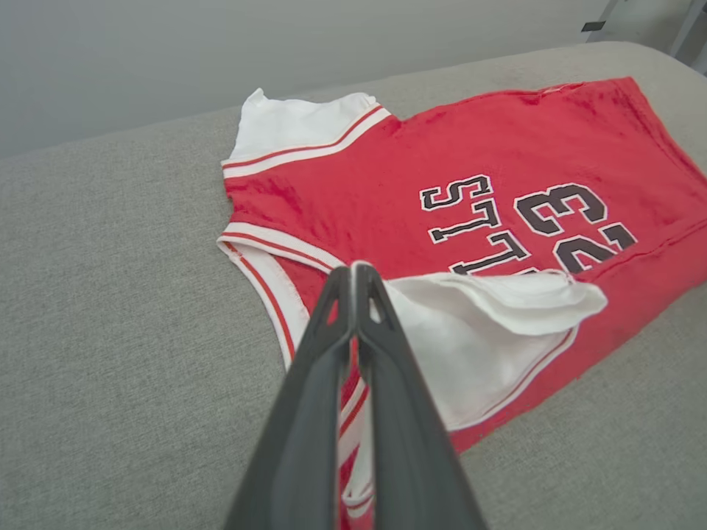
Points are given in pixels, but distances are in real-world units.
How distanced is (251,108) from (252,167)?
98 mm

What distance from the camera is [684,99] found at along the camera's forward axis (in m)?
0.44

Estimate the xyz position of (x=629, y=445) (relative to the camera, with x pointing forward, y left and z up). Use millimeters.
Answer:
(218, -166, -109)

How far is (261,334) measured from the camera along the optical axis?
0.723 feet

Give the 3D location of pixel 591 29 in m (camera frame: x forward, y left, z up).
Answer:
(0.750, -0.515, 0.510)

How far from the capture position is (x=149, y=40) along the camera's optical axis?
0.46m

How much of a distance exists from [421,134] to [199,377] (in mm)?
268

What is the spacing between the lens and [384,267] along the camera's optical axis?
249 mm

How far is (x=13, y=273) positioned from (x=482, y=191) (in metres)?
0.35

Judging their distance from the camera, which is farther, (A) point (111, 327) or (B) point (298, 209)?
(B) point (298, 209)

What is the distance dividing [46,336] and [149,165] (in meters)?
0.15

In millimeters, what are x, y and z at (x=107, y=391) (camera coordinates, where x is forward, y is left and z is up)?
(196, 139, -72)

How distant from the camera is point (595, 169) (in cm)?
32.3

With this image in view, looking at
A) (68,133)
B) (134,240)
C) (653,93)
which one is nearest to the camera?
(134,240)

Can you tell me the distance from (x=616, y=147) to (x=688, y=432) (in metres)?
0.26

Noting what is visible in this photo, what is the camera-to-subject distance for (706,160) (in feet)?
1.21

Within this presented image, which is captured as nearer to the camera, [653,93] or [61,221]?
[61,221]

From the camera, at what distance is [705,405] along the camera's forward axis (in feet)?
0.78

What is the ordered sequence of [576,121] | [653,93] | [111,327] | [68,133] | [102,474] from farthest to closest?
1. [68,133]
2. [653,93]
3. [576,121]
4. [111,327]
5. [102,474]

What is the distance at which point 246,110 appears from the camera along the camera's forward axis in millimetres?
335

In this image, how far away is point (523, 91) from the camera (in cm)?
37.4

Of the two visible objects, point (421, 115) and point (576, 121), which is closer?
point (421, 115)

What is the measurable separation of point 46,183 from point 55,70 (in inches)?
11.27
